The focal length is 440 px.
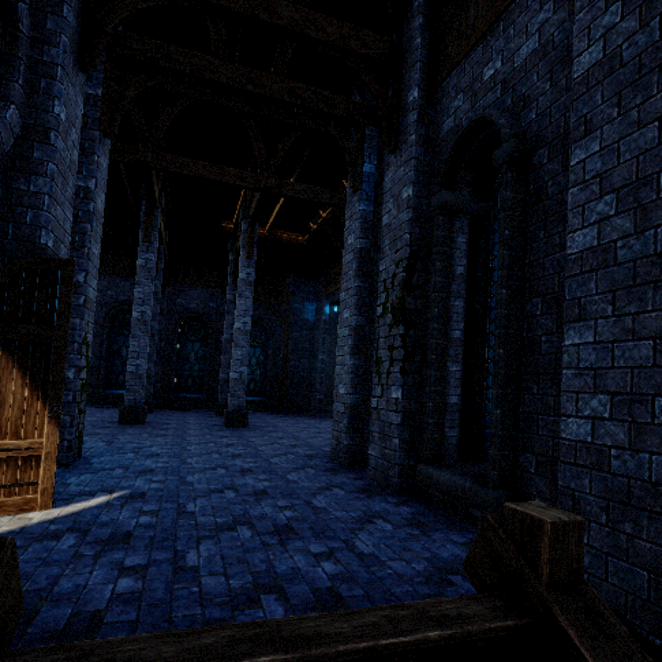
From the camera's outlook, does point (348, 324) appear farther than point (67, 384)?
Yes

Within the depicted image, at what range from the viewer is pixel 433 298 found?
18.3 ft

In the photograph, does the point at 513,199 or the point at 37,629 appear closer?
the point at 37,629

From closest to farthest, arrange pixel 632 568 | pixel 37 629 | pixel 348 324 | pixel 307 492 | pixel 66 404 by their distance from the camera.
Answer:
pixel 37 629 → pixel 632 568 → pixel 307 492 → pixel 66 404 → pixel 348 324

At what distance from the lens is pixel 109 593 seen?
2838 mm

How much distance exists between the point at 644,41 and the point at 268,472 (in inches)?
262

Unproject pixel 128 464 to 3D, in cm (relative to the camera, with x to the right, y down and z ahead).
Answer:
(-329, 220, 707)

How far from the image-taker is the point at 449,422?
5359mm

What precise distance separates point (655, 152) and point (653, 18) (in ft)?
3.21

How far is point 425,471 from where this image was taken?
520 centimetres

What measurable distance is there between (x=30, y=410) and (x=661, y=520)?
5489 mm

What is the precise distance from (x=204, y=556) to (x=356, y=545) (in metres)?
1.37

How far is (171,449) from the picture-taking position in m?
8.79

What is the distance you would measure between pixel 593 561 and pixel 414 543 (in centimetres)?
158

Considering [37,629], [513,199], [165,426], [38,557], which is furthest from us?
[165,426]

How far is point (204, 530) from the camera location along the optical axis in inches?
163

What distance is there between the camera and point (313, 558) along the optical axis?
357 centimetres

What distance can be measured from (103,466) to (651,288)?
739 cm

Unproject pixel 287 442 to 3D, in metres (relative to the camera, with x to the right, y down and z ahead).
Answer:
(-1.09, 2.83, 10.80)

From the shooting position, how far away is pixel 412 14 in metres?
7.11

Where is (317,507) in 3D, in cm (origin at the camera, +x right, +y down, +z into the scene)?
(-16, 215, 516)

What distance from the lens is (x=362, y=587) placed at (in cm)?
308

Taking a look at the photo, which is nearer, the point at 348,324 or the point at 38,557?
the point at 38,557
